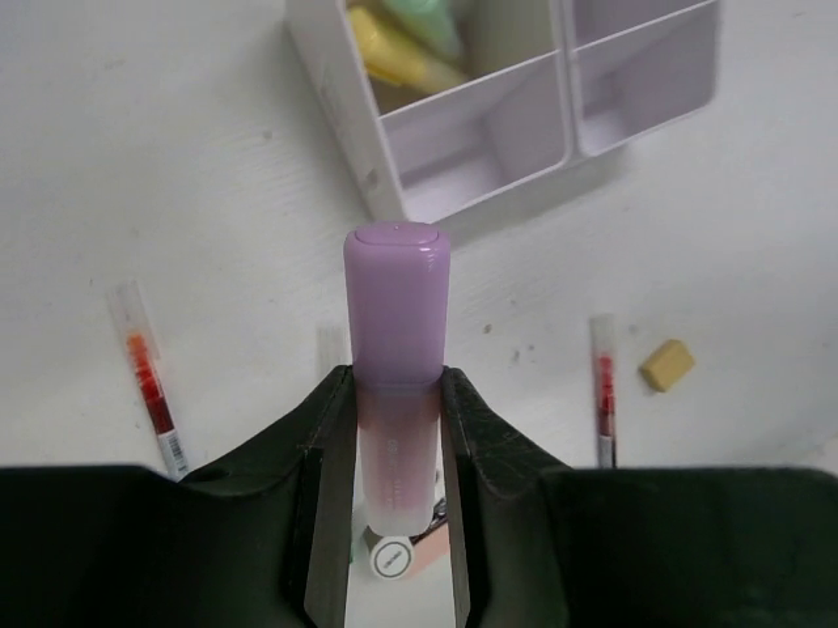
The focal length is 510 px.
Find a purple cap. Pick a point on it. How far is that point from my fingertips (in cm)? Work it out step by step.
Where the fingertips would meet: pixel (402, 377), depth ≈ 14.9 cm
Purple cap: pixel (397, 262), depth ≈ 11.2 cm
Forward = object depth − fingertip depth = 11.2 − 14.9 = -3.7 cm
Right of the fingertips ≈ 0.0 cm
Down from the fingertips ≈ -2.9 cm
Straight-line distance = √(forward² + right² + down²) = √((-3.7)² + 0.0² + (-2.9)²) = 4.7 cm
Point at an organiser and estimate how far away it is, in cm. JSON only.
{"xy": [574, 77], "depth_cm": 23.8}
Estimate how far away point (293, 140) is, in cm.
29.0
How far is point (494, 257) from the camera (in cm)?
32.4
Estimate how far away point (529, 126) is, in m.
0.273
